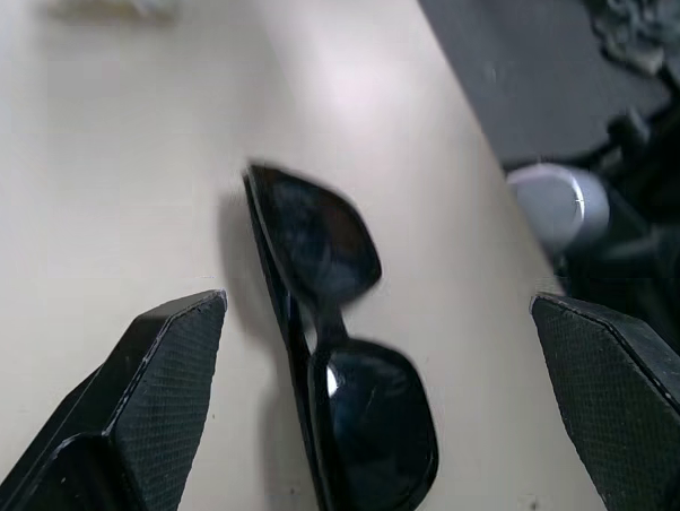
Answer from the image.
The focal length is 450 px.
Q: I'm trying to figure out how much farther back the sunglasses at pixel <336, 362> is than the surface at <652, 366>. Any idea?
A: 82 mm
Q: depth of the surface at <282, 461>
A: 149 mm
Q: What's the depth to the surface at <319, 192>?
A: 188 mm
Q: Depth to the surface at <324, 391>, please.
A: 142 mm
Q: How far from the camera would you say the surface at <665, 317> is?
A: 319 mm
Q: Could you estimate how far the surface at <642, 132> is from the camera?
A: 459 mm
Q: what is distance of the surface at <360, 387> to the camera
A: 148 mm
